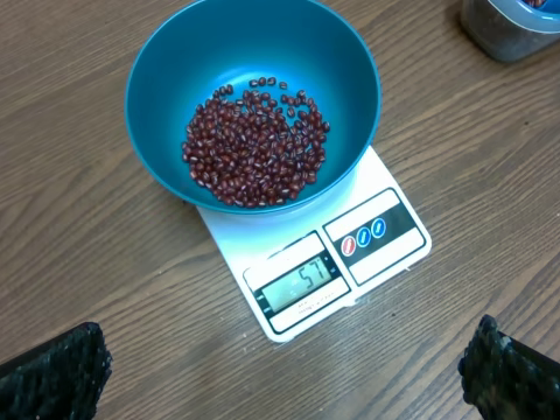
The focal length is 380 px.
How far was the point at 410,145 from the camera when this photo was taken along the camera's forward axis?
0.343 meters

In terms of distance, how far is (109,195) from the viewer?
0.341 meters

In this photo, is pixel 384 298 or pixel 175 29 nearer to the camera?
pixel 175 29

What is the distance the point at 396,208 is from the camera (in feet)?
1.005

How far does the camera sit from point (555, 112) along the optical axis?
0.347 m

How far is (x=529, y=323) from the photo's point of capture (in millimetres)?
295

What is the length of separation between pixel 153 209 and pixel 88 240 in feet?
0.199

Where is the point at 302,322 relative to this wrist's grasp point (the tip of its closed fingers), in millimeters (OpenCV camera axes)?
(15, 52, 194)

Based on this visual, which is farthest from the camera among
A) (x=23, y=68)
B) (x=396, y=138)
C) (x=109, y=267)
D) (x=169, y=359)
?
(x=23, y=68)

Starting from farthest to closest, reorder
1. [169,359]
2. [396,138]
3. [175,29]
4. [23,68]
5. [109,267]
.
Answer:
[23,68]
[396,138]
[109,267]
[169,359]
[175,29]

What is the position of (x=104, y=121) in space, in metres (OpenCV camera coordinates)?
(-0.166, -0.083, 0.363)

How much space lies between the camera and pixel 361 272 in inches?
11.69

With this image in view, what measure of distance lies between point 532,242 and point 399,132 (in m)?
0.148

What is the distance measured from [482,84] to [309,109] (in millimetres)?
182

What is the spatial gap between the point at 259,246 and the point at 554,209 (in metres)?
0.258

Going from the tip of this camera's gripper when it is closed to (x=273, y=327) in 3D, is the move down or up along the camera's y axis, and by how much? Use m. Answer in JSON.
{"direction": "down", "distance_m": 0.055}

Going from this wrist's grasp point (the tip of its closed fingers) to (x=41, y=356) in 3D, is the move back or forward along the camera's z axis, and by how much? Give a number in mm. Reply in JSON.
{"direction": "back", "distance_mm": 20}

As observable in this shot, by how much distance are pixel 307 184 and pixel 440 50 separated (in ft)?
0.695

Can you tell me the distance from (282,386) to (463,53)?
353 millimetres

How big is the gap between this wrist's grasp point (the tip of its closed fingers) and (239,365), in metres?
0.221

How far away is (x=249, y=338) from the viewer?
301 millimetres

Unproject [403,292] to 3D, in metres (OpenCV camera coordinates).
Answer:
(0.101, 0.067, 0.306)

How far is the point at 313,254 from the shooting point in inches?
11.76

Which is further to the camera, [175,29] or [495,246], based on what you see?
[495,246]

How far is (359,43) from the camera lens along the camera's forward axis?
0.255 metres

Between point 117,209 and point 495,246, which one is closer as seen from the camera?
point 495,246

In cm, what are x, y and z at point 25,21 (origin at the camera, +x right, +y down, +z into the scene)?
(-26.6, -19.7, 40.2)
